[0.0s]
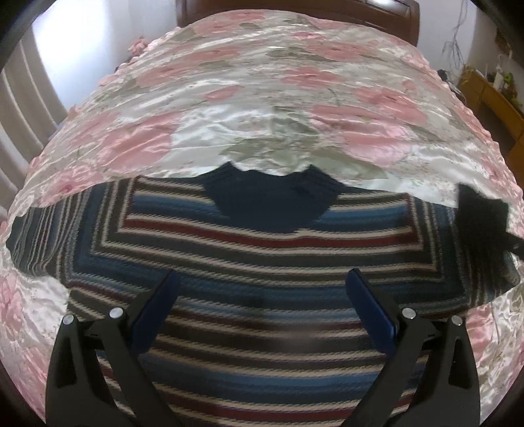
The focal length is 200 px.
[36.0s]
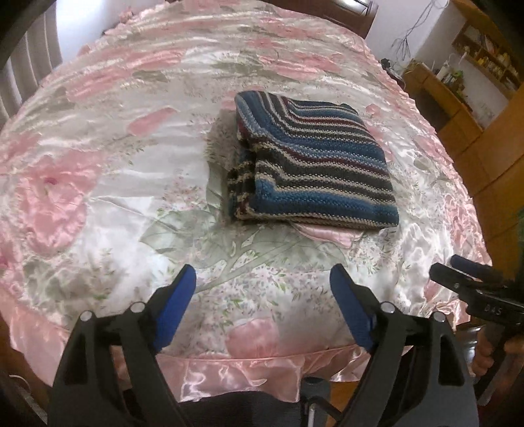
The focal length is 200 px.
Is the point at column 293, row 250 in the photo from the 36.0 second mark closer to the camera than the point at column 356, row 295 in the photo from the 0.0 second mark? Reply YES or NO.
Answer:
NO.
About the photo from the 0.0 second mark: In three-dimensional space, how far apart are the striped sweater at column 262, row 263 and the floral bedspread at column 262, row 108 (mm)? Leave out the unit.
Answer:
263
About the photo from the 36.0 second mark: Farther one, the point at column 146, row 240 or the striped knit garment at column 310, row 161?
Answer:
striped knit garment at column 310, row 161
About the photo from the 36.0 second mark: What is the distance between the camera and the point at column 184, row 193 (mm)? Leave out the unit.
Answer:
253
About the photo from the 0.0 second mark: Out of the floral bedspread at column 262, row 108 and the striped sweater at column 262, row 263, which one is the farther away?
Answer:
floral bedspread
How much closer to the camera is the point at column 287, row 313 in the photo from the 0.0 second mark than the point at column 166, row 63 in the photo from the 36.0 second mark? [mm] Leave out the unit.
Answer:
222
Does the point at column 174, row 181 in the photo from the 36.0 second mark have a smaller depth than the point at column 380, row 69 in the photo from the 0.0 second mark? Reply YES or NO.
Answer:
YES.
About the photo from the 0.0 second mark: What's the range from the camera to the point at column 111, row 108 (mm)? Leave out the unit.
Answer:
399
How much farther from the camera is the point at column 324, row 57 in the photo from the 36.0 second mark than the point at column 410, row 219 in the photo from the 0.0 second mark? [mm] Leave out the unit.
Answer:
451
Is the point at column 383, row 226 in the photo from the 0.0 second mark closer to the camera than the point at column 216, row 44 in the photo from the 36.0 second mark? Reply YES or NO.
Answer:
YES.
